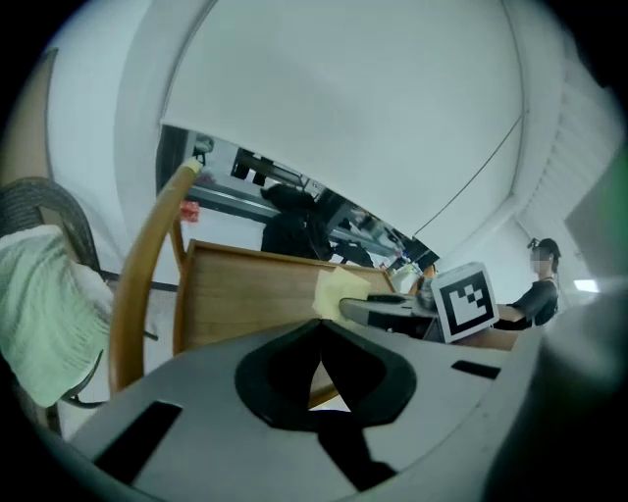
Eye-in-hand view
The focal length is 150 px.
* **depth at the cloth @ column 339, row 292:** 9 inches
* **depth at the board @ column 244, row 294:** 10 inches
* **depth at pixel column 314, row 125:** 17 inches
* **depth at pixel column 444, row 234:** 54 inches
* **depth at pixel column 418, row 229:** 45 inches
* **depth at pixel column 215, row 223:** 24 inches
